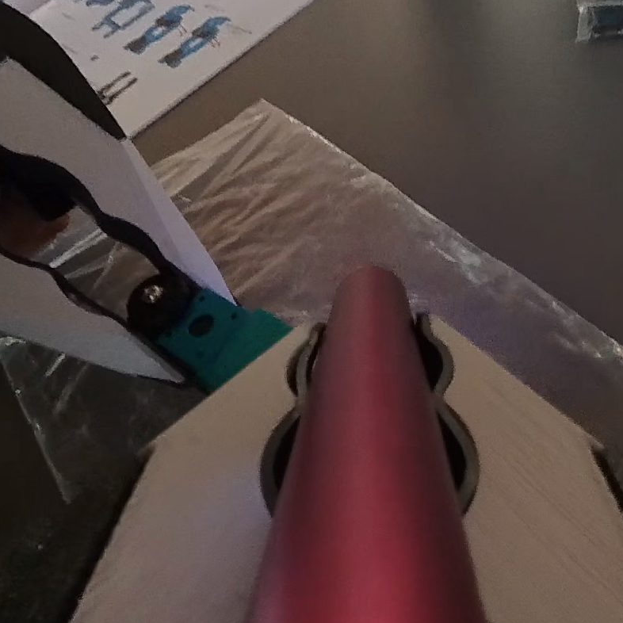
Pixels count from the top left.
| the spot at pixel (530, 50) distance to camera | 0.317 m |
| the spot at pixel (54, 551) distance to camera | 0.079 m |
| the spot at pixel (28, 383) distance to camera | 0.273 m |
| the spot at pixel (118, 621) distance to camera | 0.069 m |
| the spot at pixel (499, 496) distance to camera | 0.082 m |
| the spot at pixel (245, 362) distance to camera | 0.184 m |
